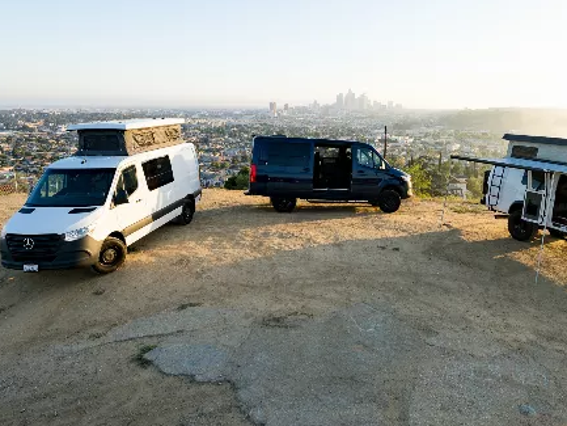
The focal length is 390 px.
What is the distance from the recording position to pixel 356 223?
1249cm

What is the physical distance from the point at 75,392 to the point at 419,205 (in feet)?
42.2

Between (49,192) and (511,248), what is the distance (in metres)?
11.4

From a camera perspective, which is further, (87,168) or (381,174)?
(381,174)

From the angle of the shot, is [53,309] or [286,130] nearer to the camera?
[53,309]

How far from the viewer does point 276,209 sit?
14310mm

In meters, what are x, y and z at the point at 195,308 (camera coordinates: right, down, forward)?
(-1.51, 1.71, 7.63)

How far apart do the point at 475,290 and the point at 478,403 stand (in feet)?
11.7

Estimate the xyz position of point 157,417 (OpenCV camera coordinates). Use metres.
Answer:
(-1.36, 2.29, 4.93)

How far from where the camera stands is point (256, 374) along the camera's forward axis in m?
5.56

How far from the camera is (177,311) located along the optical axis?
7592 mm

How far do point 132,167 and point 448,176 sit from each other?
100 feet

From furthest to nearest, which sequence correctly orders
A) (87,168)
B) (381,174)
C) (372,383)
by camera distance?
1. (381,174)
2. (87,168)
3. (372,383)

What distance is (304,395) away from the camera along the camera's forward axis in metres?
5.07

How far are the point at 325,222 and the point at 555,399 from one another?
28.2ft

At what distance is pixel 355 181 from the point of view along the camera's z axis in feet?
43.6

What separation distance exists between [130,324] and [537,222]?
9483 mm

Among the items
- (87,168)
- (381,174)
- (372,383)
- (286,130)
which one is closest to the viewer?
(372,383)

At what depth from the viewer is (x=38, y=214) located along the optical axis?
8.87m

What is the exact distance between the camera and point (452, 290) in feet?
25.7

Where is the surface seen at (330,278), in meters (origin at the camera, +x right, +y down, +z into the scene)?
(1.10, 1.42, 8.60)

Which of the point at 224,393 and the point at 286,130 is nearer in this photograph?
the point at 224,393

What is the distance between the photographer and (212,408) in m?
4.98
